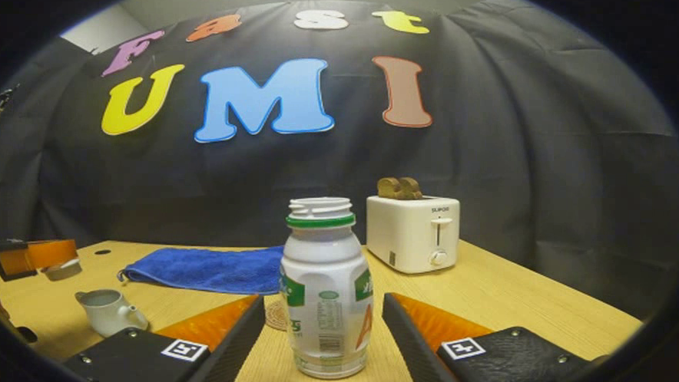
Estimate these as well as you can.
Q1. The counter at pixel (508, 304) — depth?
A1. Close to 245 mm.

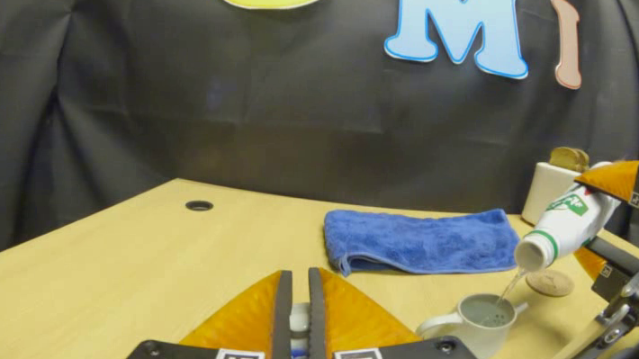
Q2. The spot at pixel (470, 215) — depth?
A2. Close to 558 mm.

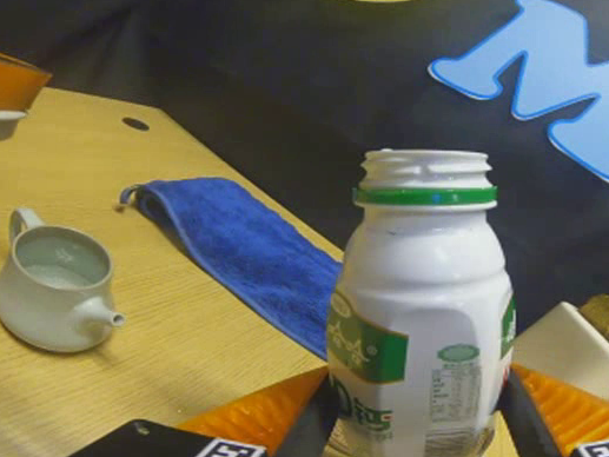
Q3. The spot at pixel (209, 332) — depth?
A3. Close to 262 mm.

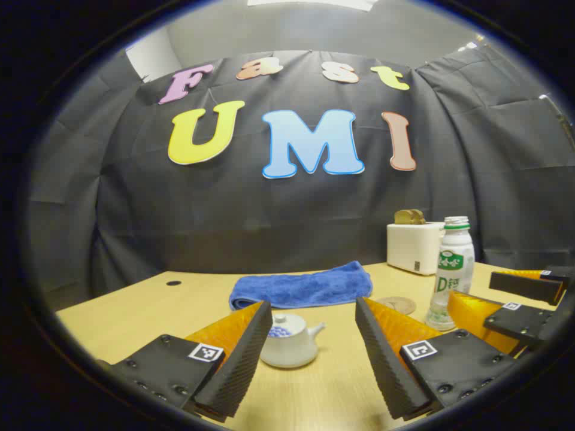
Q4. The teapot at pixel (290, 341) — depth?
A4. Close to 177 mm.

